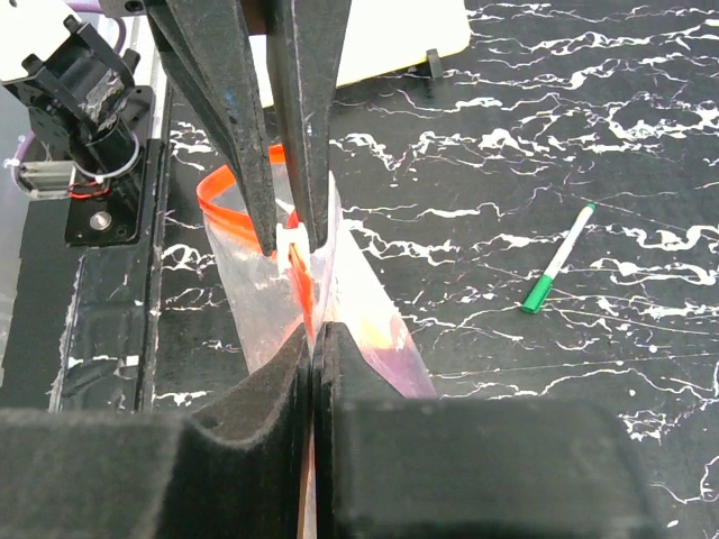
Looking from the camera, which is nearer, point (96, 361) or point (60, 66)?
point (60, 66)

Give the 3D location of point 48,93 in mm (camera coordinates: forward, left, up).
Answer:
(365, 239, 135)

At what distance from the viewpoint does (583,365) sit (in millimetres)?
434

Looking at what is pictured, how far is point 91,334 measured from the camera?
423 mm

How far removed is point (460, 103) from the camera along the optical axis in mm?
554

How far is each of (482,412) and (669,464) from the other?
0.47 meters

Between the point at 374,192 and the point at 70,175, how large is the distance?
1.003ft

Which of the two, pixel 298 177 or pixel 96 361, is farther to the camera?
pixel 96 361

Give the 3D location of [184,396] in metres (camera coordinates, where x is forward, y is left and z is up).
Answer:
(0.405, 0.148, -0.108)

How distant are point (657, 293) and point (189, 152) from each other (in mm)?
487

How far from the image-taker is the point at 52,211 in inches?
18.52

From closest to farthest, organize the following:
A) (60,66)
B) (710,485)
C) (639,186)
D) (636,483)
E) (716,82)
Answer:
(636,483), (60,66), (710,485), (639,186), (716,82)

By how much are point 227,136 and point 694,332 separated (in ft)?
1.56

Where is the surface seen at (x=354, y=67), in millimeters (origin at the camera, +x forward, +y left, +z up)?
(523, 6, 216)

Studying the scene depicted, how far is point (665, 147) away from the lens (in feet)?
1.78

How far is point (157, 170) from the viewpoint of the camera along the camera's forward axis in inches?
19.48

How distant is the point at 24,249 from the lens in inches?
17.81

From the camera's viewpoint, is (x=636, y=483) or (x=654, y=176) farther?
(x=654, y=176)

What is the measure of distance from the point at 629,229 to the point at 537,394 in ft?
0.67

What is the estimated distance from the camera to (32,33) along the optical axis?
34.6cm

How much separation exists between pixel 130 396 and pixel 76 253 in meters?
0.15

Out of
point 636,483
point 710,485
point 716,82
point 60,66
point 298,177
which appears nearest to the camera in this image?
point 636,483

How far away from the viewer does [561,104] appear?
0.56 m
